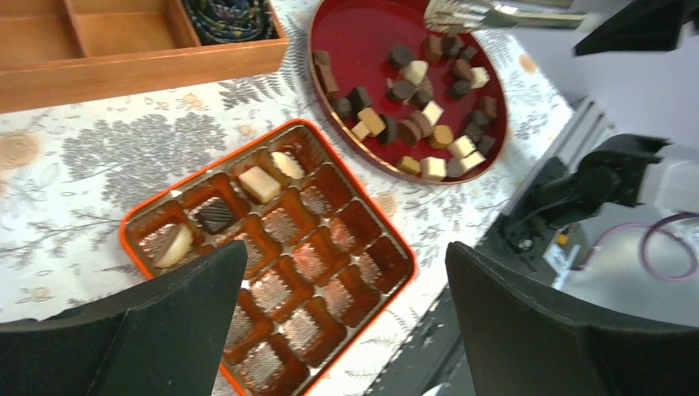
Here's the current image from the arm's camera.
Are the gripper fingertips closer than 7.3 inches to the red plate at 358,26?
nope
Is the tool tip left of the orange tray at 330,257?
nope
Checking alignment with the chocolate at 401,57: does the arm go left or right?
right
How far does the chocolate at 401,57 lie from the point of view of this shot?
18.1 inches
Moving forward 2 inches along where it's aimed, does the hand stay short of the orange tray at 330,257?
yep
